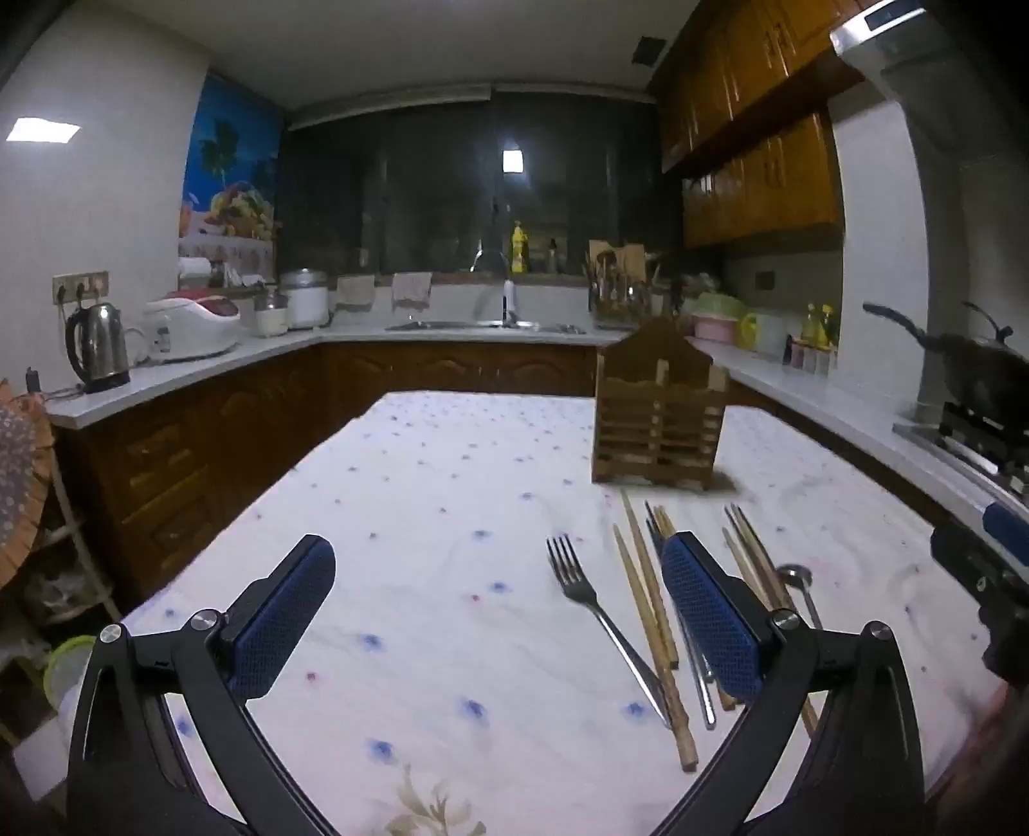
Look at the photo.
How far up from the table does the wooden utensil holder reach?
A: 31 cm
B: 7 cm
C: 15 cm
C
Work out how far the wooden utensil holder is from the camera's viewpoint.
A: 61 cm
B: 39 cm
B
